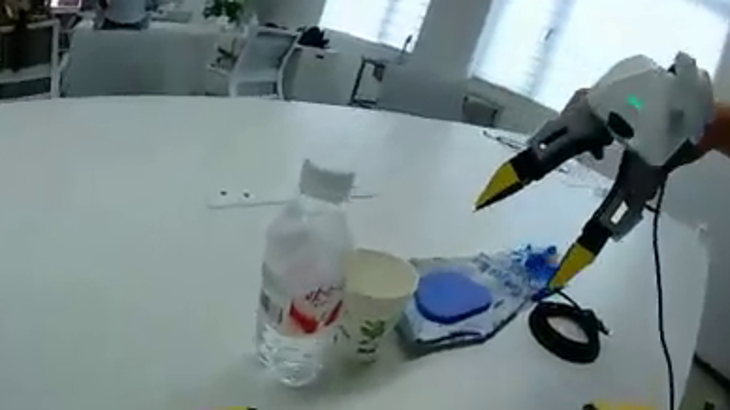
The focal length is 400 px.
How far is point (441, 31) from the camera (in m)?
3.022
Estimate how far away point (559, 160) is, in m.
0.303
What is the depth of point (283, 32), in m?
2.205
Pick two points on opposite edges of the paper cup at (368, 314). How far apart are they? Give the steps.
Real size: about 9.5 cm
Endpoints: (354, 358), (388, 254)
Size in the image = sqrt((388 - 354)^2 + (358 - 254)^2) = 109 px
